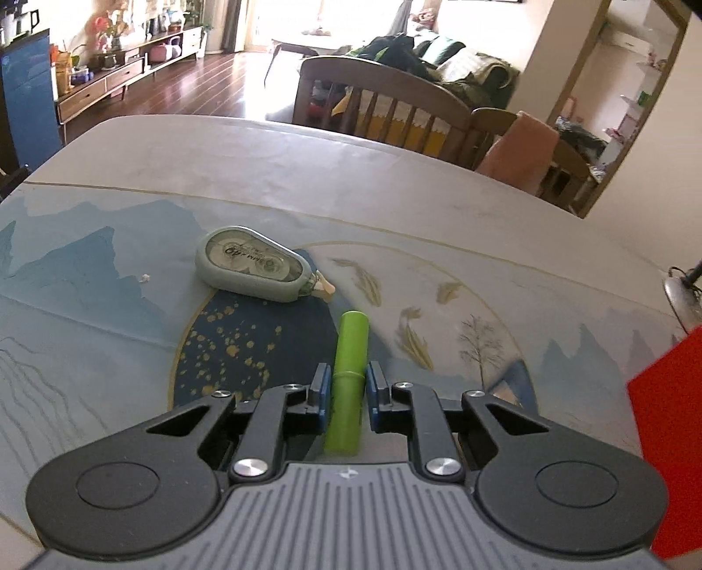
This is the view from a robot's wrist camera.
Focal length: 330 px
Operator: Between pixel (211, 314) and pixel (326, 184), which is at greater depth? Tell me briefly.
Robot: My answer is pixel (326, 184).
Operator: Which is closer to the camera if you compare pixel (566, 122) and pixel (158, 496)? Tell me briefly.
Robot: Pixel (158, 496) is nearer the lens.
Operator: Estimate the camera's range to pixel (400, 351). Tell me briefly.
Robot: Looks like 205 millimetres.
